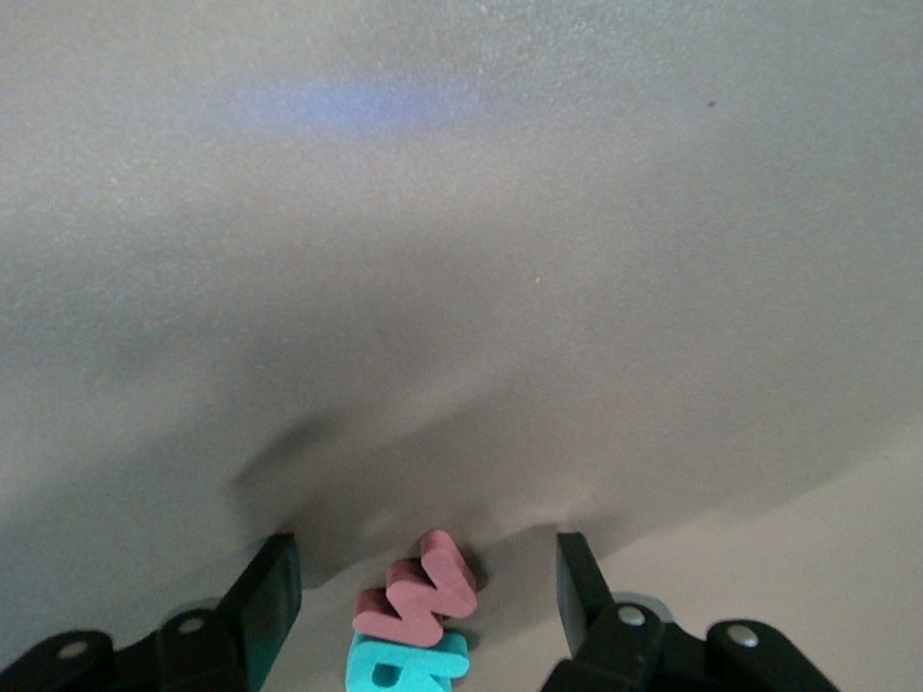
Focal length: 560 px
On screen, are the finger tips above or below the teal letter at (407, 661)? above
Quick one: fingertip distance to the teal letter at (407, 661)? 31 mm
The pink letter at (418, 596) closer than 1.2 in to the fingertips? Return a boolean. true
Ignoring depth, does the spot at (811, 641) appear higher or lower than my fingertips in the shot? lower
